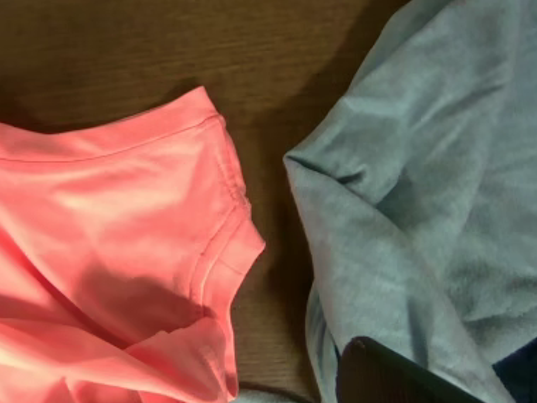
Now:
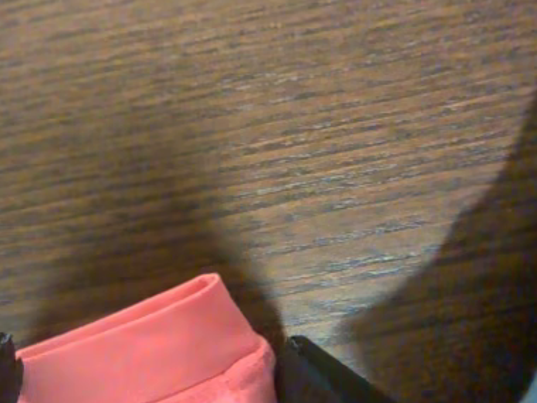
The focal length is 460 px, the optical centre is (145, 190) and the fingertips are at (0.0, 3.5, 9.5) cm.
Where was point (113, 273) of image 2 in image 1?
[157, 90]
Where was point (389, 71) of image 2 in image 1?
[287, 10]
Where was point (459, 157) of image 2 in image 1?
[315, 50]
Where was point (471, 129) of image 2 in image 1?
[321, 38]
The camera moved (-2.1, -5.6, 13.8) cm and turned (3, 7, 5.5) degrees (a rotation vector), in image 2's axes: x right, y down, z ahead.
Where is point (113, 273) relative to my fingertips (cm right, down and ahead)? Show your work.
In image 1: (157, 90)
Lens distortion: small
Without the rotation = (157, 90) rotated by (-3, -7, -5.5) degrees = (92, 116)
Disparity in y = 116 − 273 = -157 px
Pixels from centre = 116 − 190 = -74 px
Depth = (focal length × move down − pixels from centre × move ahead) ÷ disparity = (460 × (-5.6) − (-74) × 13.8) ÷ (-157) = (-2576 − (-1021.2)) ÷ (-157) = -1554.8 ÷ (-157) = 9.9 cm
Right of the camera = (x − centre x) × depth ÷ focal length = (113 − 145) × 9.9 ÷ 460 = -0.7 cm
Down from the camera = (y − centre y) × depth ÷ focal length = (273 − 190) × 9.9 ÷ 460 = 1.8 cm
Offset = (right, down, depth) − fingertips = (-0.7, 1.8, 9.9) − (0.0, 3.5, 9.5) = (-0.7, -1.7, 0.4) cm
Would the fingertips close on that exact spot? maybe
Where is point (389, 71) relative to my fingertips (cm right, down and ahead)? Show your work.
In image 1: (287, 10)
Lens distortion: small
Without the rotation = (287, 10) rotated by (-3, -7, -5.5) degrees = (210, 32)
Disparity in x = 210 − 389 = -179 px
Pixels from centre = 210 − 145 = 65 px
Depth = (focal length × move right − pixels from centre × move ahead) ÷ disparity = (460 × (-2.1) − 65 × 13.8) ÷ (-179) = (-966 − 897) ÷ (-179) = -1863 ÷ (-179) = 10.4 cm
Right of the camera = (x − centre x) × depth ÷ focal length = (389 − 145) × 10.4 ÷ 460 = 5.5 cm
Down from the camera = (y − centre y) × depth ÷ focal length = (71 − 190) × 10.4 ÷ 460 = -2.7 cm
Offset = (right, down, depth) − fingertips = (5.5, -2.7, 10.4) − (0.0, 3.5, 9.5) = (5.5, -6.2, 0.9) cm
Would the fingertips close on that exact spot? no
